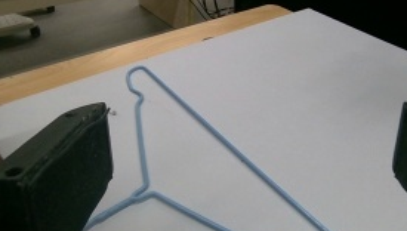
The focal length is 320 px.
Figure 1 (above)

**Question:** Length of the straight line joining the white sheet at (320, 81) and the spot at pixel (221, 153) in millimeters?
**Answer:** They're about 211 millimetres apart.

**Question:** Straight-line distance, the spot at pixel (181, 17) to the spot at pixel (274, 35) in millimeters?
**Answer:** They're about 1275 millimetres apart.

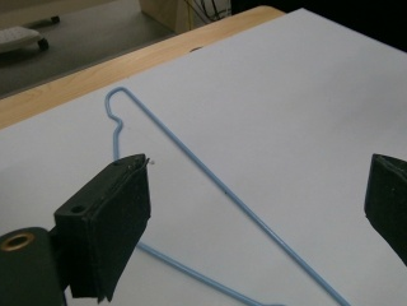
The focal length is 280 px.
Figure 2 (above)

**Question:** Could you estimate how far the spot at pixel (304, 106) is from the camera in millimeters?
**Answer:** The camera is 356 millimetres from the spot at pixel (304, 106).

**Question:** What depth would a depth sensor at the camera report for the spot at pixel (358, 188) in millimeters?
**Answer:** About 268 millimetres.

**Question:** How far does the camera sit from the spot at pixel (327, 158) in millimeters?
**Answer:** Estimated at 296 millimetres.

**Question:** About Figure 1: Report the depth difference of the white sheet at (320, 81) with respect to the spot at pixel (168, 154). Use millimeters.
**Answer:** The gap is 118 millimetres.

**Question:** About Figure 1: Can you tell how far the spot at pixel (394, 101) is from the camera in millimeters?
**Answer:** Somewhere near 430 millimetres.

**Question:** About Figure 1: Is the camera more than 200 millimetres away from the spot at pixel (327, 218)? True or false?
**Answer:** true

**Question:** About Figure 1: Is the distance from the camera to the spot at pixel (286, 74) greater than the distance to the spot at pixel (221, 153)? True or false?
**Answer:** true

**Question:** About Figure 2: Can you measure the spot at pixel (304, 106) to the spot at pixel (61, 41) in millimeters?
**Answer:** ~1723 millimetres

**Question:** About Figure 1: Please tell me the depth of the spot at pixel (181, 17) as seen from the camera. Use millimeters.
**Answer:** Roughly 1758 millimetres.

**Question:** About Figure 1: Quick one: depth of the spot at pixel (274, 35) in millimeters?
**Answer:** It's about 573 millimetres away.

